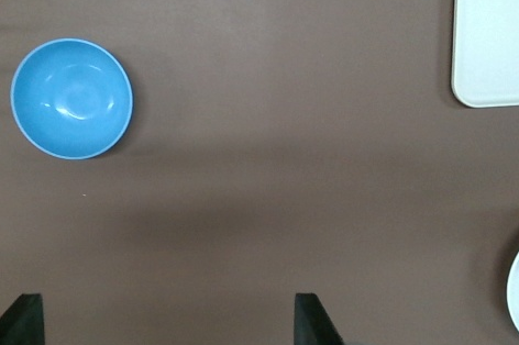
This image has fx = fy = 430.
does the tool need to go right to center on the blue bowl at (69,92)
Options: Yes | No
-> No
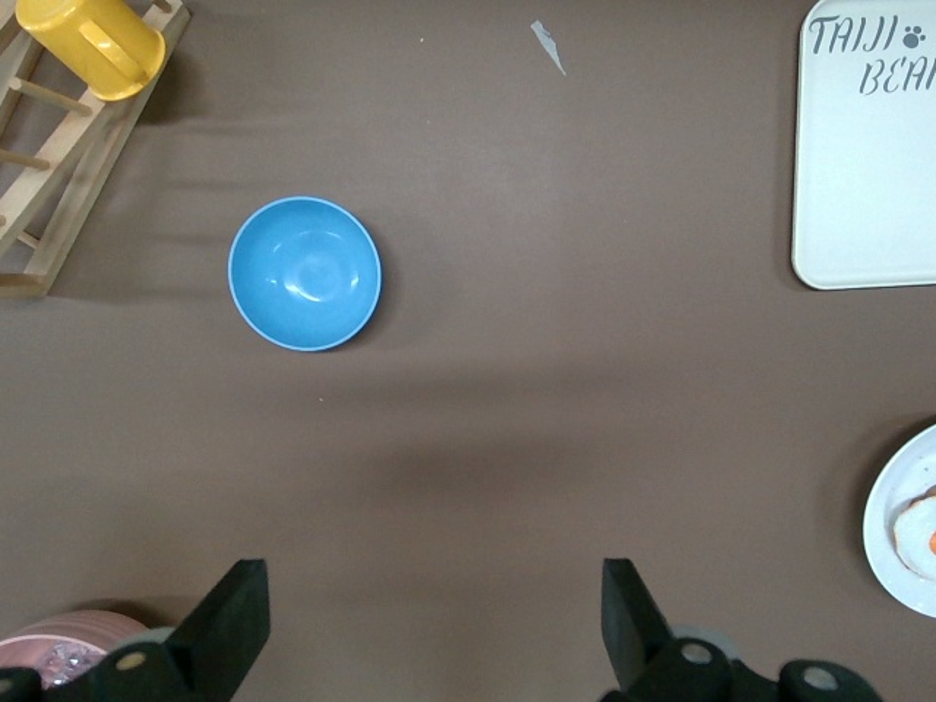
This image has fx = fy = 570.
does the tool need to go right to center on the blue bowl at (303,263)
Options: No | Yes
-> No
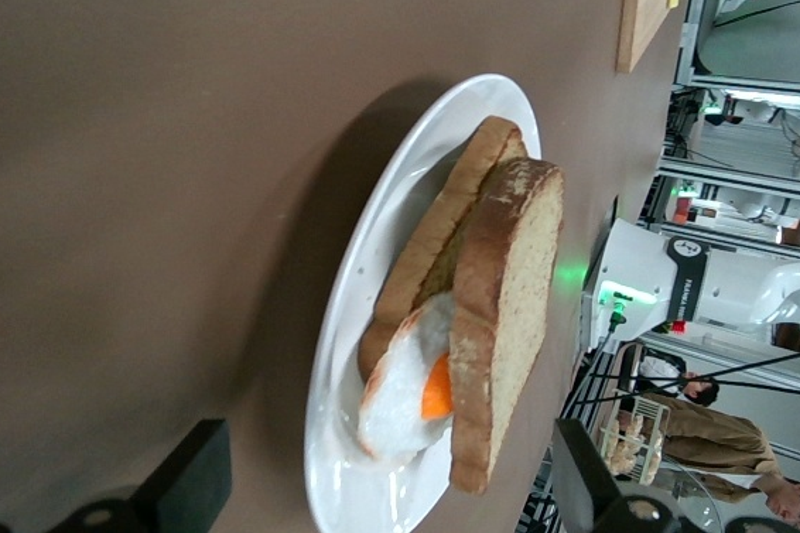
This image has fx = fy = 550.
does the tool need to go right to center on the plate at (368,504)
Options: No | Yes
-> No
